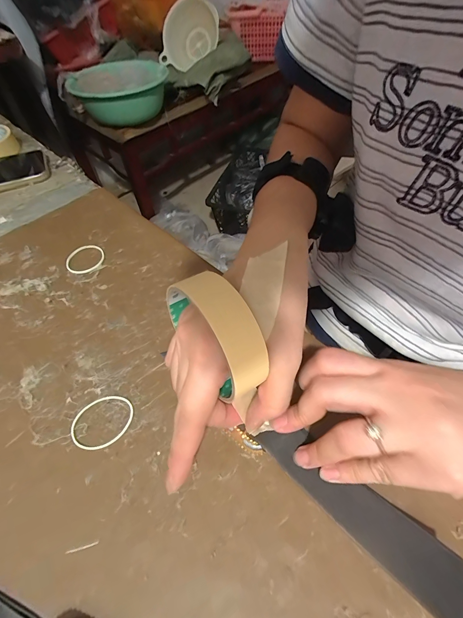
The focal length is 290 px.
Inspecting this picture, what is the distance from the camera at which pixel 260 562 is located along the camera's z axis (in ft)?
0.56

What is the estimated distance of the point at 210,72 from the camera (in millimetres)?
1041

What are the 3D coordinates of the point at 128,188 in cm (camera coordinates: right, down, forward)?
(-58.4, -68.0, 165.0)

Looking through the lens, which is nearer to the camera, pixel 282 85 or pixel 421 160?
pixel 421 160

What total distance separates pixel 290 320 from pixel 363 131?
0.17 meters

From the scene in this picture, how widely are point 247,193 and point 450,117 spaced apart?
120.0cm

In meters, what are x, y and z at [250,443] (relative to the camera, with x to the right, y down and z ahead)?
(0.013, 0.094, 0.205)

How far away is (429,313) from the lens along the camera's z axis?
27.2 cm

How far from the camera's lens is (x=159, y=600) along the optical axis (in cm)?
16.2

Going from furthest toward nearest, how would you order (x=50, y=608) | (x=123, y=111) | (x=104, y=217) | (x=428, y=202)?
1. (x=123, y=111)
2. (x=104, y=217)
3. (x=428, y=202)
4. (x=50, y=608)

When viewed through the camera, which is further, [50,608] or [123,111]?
[123,111]

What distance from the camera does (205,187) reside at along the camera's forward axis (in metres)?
1.60

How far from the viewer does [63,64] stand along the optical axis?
1.04m

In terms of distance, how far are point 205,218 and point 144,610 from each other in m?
1.46

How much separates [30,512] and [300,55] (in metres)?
0.39

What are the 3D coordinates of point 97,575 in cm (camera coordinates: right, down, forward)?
(-7.8, 15.4, 16.9)

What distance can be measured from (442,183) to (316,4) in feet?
0.54

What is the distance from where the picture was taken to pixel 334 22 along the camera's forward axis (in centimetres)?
21.3

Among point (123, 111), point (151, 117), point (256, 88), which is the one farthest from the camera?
point (256, 88)

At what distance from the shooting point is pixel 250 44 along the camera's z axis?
1.18m

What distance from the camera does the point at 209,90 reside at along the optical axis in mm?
1044

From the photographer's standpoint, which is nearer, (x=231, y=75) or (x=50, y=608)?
(x=50, y=608)

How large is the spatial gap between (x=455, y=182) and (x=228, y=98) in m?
1.29
